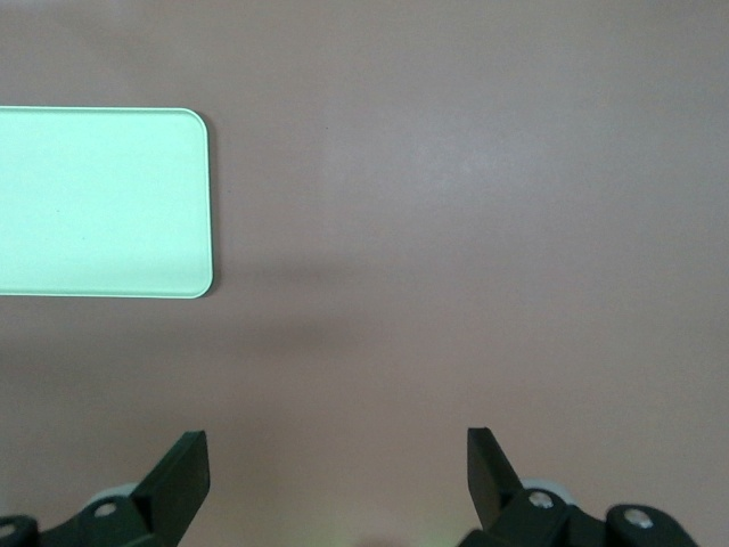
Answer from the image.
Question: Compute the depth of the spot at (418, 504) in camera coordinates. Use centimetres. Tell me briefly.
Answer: Its depth is about 69.0 cm.

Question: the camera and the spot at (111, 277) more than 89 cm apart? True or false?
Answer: false

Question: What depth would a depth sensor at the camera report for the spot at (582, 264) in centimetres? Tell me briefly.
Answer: Looks like 62.6 cm.

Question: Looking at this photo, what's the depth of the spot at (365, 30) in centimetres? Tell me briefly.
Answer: It's roughly 58.6 cm from the lens.

